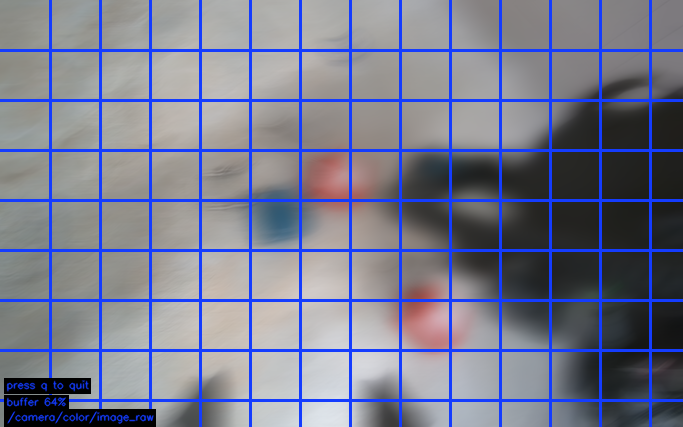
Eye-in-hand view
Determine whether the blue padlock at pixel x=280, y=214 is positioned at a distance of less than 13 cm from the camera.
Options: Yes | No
No
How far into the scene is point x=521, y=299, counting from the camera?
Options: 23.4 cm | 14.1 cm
23.4 cm
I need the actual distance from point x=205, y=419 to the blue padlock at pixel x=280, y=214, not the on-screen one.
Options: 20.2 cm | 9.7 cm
20.2 cm
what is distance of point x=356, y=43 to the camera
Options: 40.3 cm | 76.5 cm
40.3 cm
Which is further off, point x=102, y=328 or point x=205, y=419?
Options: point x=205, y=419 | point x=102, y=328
point x=102, y=328
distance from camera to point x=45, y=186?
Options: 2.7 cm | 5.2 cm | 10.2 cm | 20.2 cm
20.2 cm
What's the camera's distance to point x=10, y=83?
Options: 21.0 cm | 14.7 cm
21.0 cm
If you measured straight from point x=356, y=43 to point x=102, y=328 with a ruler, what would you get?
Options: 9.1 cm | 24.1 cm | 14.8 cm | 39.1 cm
39.1 cm
